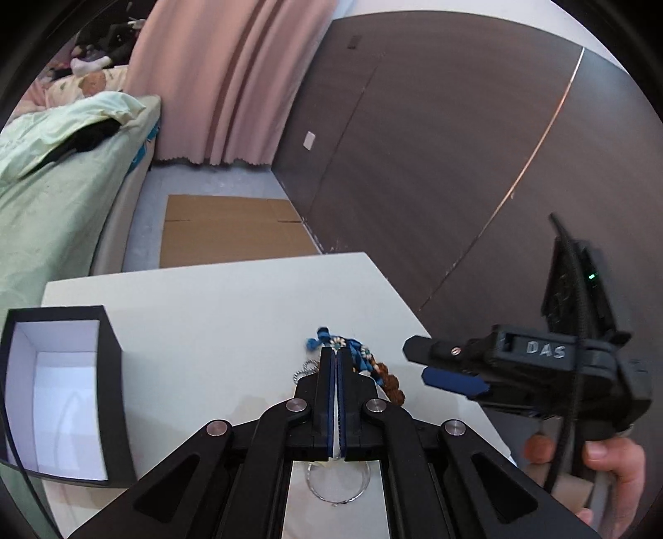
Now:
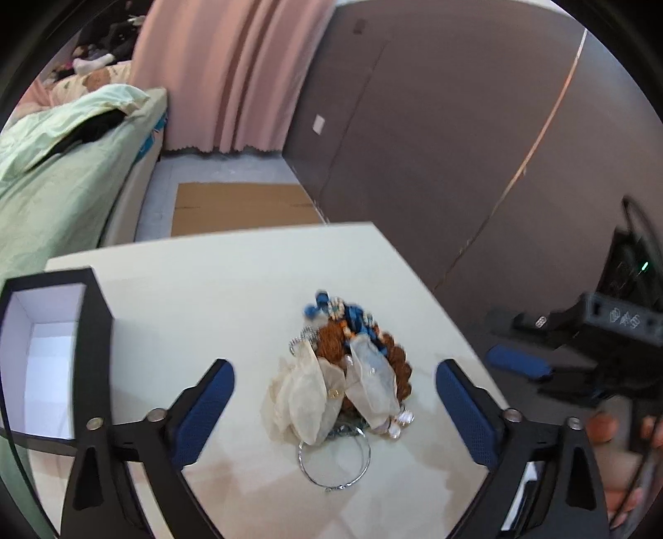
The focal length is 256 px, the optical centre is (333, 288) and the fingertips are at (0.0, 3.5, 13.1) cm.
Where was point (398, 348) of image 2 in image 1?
[392, 376]
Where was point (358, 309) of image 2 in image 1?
[357, 344]
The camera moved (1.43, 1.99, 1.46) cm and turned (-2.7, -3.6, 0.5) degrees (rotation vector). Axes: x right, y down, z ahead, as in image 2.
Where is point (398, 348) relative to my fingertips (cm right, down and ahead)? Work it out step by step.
Same point in image 1: (392, 376)
Lens distortion: too large to triangulate
Estimated depth ≈ 20.8 cm
Right of the camera ≈ 5.5 cm
Down from the camera ≈ 5.1 cm
From the fingertips = (right, down, depth) − fingertips = (5.5, 5.1, 20.8) − (0.0, 3.5, 13.1) = (5.5, 1.6, 7.7) cm
Between the fingers? no
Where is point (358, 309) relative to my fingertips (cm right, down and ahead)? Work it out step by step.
Same point in image 1: (357, 344)
Lens distortion: small
Without the rotation = (357, 344) rotated by (2.7, 3.6, -0.5) degrees = (373, 332)
Disparity in y = 332 − 309 = 23 px
Pixels from centre = 332 − 288 = 44 px
Depth = (focal length × move down − pixels from centre × move ahead) ÷ disparity = (256 × 1.99 − 44 × 1.46) ÷ 23 = (509.44 − 64.24) ÷ 23 = 445.2 ÷ 23 = 19.4 cm
Right of the camera = (x − centre x) × depth ÷ focal length = (358 − 333) × 19.4 ÷ 256 = 1.9 cm
Down from the camera = (y − centre y) × depth ÷ focal length = (309 − 288) × 19.4 ÷ 256 = 1.6 cm
From the fingertips = (right, down, depth) − fingertips = (1.9, 1.6, 19.4) − (0.0, 3.5, 13.1) = (1.9, -1.9, 6.3) cm
Between the fingers? no
